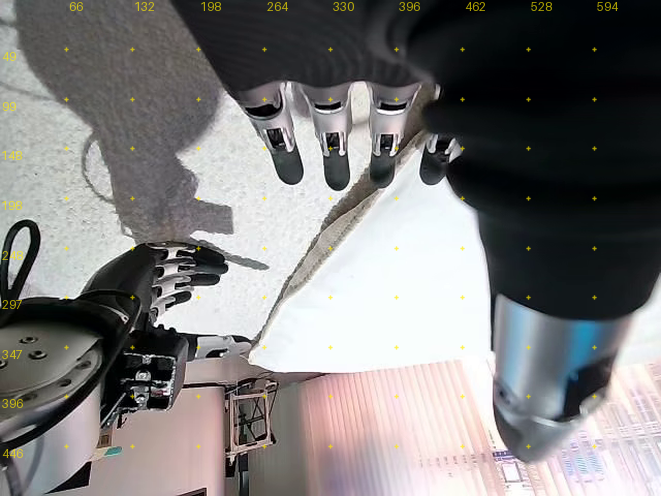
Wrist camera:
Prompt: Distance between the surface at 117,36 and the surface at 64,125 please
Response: 9.3 cm

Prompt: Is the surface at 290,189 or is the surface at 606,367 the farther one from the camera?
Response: the surface at 290,189

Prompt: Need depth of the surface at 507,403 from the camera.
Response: 8.4 cm

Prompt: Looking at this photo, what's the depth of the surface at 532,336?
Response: 7.0 cm

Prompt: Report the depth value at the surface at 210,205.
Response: 33.3 cm

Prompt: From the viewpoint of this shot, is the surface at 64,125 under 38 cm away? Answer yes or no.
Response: yes

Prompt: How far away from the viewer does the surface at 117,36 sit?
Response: 22.9 cm

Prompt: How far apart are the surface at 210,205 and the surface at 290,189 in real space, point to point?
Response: 8.5 cm

